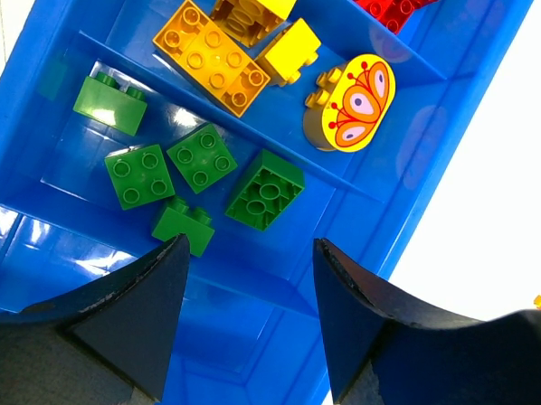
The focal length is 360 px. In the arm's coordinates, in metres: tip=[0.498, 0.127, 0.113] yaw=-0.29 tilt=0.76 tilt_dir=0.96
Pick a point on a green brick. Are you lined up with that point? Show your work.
Green brick: at (139, 172)
Going straight down, the gripper lands at: (215, 204)
Error right in the image: about -0.047 m
Error up in the image: about 0.025 m
Image right, in the arm's axes = (cos(yaw), sin(yaw)) = (cos(-0.29), sin(-0.29)) = (0.958, -0.286)
Image up, in the arm's axes = (-sin(yaw), cos(yaw)) = (0.286, 0.958)
Move = error right * image right + error up * image up = -0.047 * (0.958, -0.286) + 0.025 * (0.286, 0.958) = (-0.038, 0.037) m
Target = tip + move = (0.498, 0.127) + (-0.038, 0.037) = (0.460, 0.164) m
Length of the move = sqrt((-0.038)^2 + 0.037^2) = 0.053 m
Lined up (within 0.02 m)? 0.053 >= 0.02, so no
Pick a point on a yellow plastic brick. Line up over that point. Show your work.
Yellow plastic brick: at (191, 40)
Going straight down, the gripper lands at: (215, 204)
Error right in the image: about -0.017 m
Error up in the image: about 0.098 m
Image right, in the arm's axes = (cos(yaw), sin(yaw)) = (cos(-0.29), sin(-0.29)) = (0.958, -0.286)
Image up, in the arm's axes = (-sin(yaw), cos(yaw)) = (0.286, 0.958)
Move = error right * image right + error up * image up = -0.017 * (0.958, -0.286) + 0.098 * (0.286, 0.958) = (0.012, 0.099) m
Target = tip + move = (0.498, 0.127) + (0.012, 0.099) = (0.510, 0.226) m
Length of the move = sqrt(0.012^2 + 0.099^2) = 0.100 m
Lined up before moving (within 0.02 m)? 0.100 >= 0.02, so no
